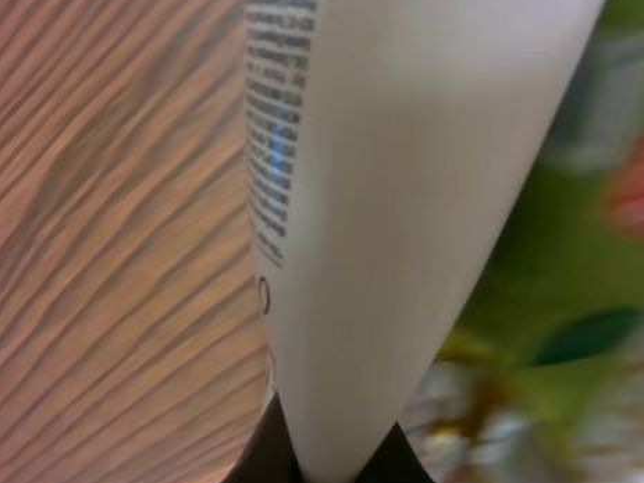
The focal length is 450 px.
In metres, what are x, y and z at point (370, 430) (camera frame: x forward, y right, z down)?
(0.069, 0.007, 0.029)

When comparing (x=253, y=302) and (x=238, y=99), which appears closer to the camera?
(x=238, y=99)

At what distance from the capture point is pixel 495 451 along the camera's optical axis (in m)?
0.14

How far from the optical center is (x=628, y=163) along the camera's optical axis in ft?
0.38

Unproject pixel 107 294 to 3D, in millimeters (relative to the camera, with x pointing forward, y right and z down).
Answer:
(156, -74, 18)

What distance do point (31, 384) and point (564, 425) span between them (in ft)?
0.64

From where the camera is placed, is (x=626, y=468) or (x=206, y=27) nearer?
(x=206, y=27)

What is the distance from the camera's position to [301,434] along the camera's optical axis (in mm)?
68

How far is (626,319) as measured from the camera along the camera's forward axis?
0.13 meters

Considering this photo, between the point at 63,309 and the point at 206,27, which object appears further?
the point at 63,309

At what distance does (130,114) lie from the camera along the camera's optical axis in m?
0.13

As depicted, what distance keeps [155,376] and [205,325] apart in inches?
1.29

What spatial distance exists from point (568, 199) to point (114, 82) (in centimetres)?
13.0

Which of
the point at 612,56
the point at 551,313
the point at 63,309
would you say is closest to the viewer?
the point at 612,56

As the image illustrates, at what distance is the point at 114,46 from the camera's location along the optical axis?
0.410 feet

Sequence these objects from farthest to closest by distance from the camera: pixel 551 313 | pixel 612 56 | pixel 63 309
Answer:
pixel 63 309 → pixel 551 313 → pixel 612 56

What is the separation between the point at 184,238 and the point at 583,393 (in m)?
0.13

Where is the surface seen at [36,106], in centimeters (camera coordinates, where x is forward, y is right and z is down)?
(13.7, -8.6, -4.1)

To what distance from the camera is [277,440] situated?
0.220 ft

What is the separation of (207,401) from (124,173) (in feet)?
0.28

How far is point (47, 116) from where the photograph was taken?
5.39 inches

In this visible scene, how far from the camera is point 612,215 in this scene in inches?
4.67

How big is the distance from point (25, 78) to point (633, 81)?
6.53 inches
